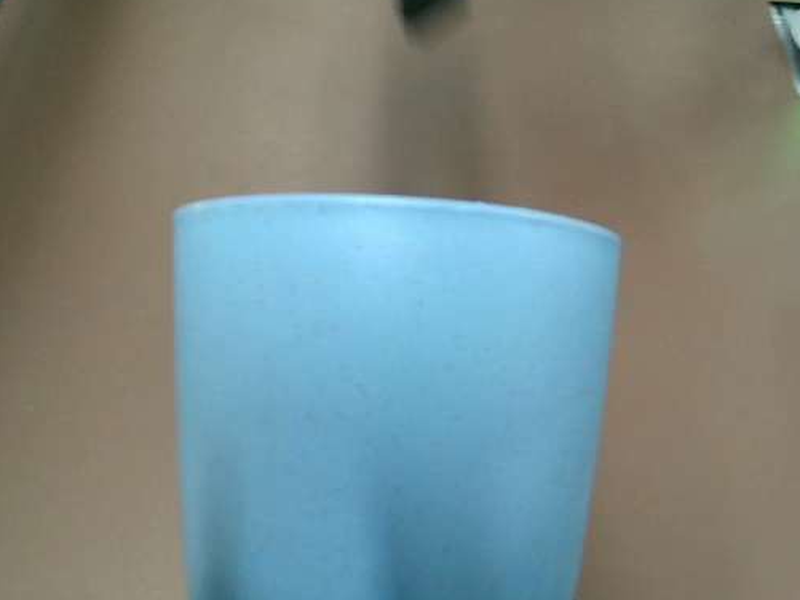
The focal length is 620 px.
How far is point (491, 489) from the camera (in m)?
0.086
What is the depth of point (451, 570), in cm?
8.5
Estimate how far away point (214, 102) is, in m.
0.617
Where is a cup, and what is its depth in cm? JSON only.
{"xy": [392, 358], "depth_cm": 7.9}
